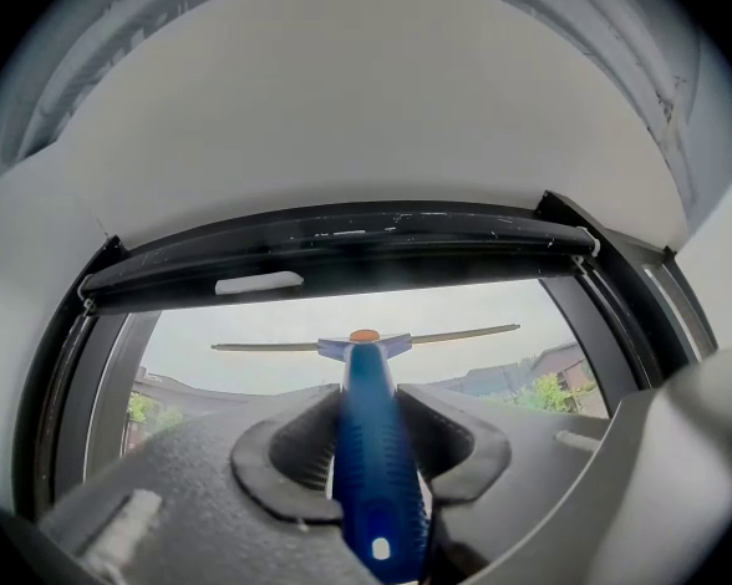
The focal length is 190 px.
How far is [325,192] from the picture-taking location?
23.6 cm

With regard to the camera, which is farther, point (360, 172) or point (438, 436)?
point (360, 172)

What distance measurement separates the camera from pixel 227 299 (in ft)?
0.463

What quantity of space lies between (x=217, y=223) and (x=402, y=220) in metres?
0.280

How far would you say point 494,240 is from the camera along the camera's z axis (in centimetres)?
14.6

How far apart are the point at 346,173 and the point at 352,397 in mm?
245

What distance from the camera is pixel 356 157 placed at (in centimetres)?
20.3

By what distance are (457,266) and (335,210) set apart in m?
0.168

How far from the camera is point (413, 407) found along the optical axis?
0.246 feet

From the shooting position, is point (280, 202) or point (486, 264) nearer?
point (486, 264)

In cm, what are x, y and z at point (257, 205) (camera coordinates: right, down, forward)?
(-15.7, -12.6, 23.6)

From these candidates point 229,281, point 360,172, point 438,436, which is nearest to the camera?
point 438,436

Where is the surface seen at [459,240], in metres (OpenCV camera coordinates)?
(0.078, -0.043, 0.145)

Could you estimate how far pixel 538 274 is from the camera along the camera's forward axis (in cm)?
16.2

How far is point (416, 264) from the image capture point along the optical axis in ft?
0.487

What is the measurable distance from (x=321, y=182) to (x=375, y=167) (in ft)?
0.236

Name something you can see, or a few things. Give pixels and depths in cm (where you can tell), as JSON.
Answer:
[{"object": "window glass", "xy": [474, 355]}, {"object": "squeegee", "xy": [365, 347], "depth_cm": 11.8}]

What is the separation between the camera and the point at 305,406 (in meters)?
0.067
